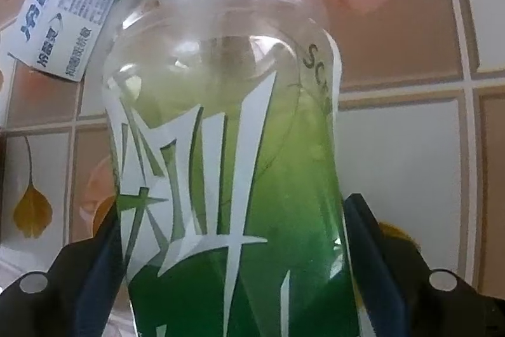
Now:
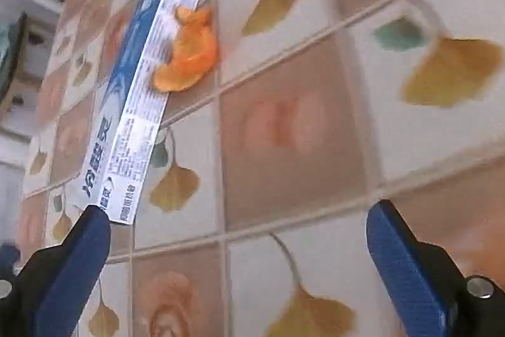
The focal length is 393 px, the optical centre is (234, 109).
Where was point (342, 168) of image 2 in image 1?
[419, 37]
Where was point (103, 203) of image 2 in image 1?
[46, 49]
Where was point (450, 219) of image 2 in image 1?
out of view
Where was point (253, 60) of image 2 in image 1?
out of view
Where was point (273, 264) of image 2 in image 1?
hidden
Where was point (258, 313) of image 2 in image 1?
hidden
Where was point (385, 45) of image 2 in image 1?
out of view
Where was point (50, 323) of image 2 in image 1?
on the gripper
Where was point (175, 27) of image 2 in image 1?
out of view
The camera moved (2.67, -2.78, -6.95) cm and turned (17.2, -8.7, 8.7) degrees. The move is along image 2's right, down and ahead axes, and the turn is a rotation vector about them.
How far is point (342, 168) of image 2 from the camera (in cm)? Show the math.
In image 1: (419, 37)
Lens distortion: too large to triangulate
Estimated depth ≈ 18.3 cm
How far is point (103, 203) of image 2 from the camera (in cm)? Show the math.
In image 1: (46, 49)
Lens distortion: too large to triangulate
Estimated depth ≈ 27.4 cm
